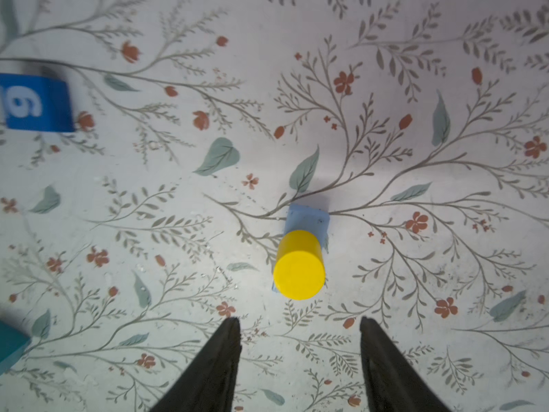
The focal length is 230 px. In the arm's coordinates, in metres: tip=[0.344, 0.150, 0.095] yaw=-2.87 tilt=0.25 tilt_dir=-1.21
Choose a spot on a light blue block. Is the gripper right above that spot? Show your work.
Light blue block: pixel (307, 218)
Going straight down, the gripper lands at: (299, 281)
Error right in the image ~ 0.005 m
Error up in the image ~ 0.026 m
Image right, in the arm's axes = (cos(yaw), sin(yaw)) = (cos(-2.87), sin(-2.87)) = (-0.963, -0.268)
Image up, in the arm's axes = (-sin(yaw), cos(yaw)) = (0.268, -0.963)
Move = error right * image right + error up * image up = 0.005 * (-0.963, -0.268) + 0.026 * (0.268, -0.963) = (0.002, -0.026) m
New position = tip + move = (0.344, 0.150) + (0.002, -0.026) = (0.346, 0.124) m
Distance to move = sqrt(0.002**2 + (-0.026)**2) = 0.026 m
Lined up (within 0.02 m)? 0.026 >= 0.02, so no
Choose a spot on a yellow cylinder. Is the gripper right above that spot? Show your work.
Yellow cylinder: pixel (299, 265)
Going straight down, the gripper lands at: (299, 281)
Error right in the image ~ 0.000 m
Error up in the image ~ 0.009 m
Image right, in the arm's axes = (cos(yaw), sin(yaw)) = (cos(-2.87), sin(-2.87)) = (-0.963, -0.268)
Image up, in the arm's axes = (-sin(yaw), cos(yaw)) = (0.268, -0.963)
Move = error right * image right + error up * image up = 0.000 * (-0.963, -0.268) + 0.009 * (0.268, -0.963) = (0.002, -0.009) m
New position = tip + move = (0.344, 0.150) + (0.002, -0.009) = (0.346, 0.141) m
Distance to move = sqrt(0.002**2 + (-0.009)**2) = 0.009 m
Lined up (within 0.02 m)? 0.009 < 0.02, so yes
